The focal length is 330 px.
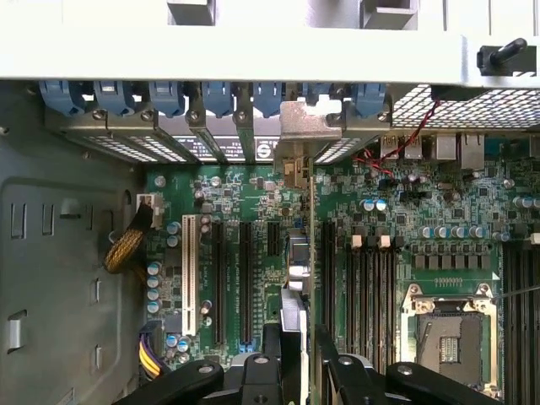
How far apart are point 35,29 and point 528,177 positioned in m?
0.32

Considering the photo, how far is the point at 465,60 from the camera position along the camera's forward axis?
0.10m

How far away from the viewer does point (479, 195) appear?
0.26 meters

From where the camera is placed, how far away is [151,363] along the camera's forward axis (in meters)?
0.21

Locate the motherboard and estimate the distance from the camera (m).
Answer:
(228, 193), 0.252 m

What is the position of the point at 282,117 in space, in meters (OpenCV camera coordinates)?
(0.005, -0.038, 0.142)

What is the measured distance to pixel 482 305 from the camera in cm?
25.2

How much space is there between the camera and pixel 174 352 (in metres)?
0.24

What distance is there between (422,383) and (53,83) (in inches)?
6.33

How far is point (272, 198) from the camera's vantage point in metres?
0.25

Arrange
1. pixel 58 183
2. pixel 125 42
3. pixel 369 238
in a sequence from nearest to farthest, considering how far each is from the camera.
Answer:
pixel 125 42 < pixel 58 183 < pixel 369 238

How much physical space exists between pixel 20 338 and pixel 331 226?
0.631ft

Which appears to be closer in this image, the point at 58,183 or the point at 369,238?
the point at 58,183

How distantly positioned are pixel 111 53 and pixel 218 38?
3.2cm

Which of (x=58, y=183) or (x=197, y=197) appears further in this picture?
(x=197, y=197)

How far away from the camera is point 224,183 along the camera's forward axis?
25.3 cm

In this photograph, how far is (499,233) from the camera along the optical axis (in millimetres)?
256

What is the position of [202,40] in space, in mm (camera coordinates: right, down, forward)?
(-20, -50, 99)
